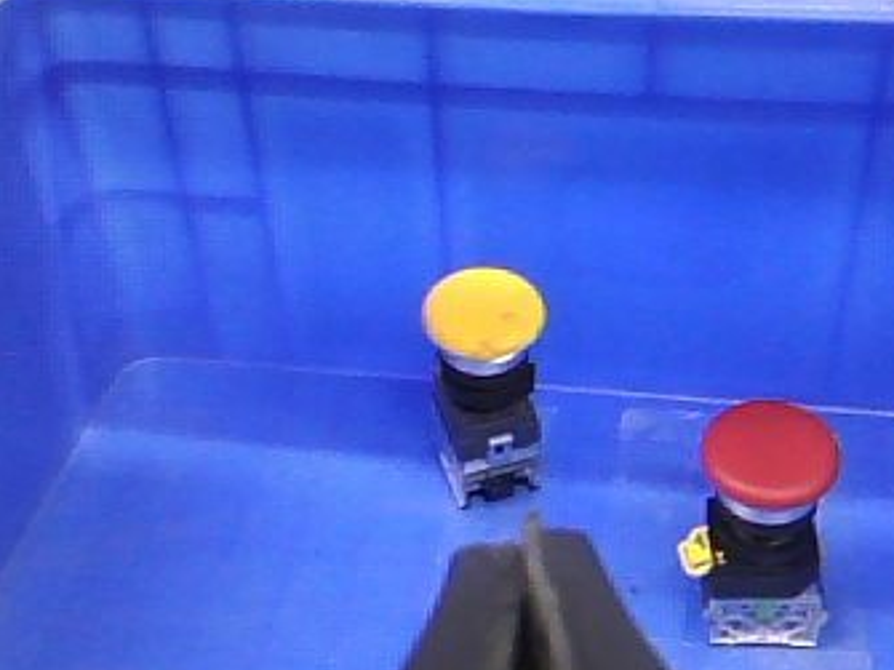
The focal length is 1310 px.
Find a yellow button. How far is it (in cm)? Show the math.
Pixel: (487, 310)
Endpoints: (425, 314), (545, 314)
Apparent size = 545 - 425 = 120 px
Actual size ~ 3.8 cm
Distance from the camera = focal length * actual size / apparent size = 1310 * 3.8 / 120 = 41.5 cm
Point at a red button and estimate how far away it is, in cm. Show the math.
Pixel: (769, 455)
Endpoints: (703, 455), (839, 455)
Apparent size = 839 - 703 = 136 px
Actual size ~ 3.7 cm
Distance from the camera = focal length * actual size / apparent size = 1310 * 3.7 / 136 = 35.6 cm
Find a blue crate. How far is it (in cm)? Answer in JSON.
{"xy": [60, 529], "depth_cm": 44.8}
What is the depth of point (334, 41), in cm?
41.6
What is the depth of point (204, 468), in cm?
47.0
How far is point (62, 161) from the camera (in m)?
0.448
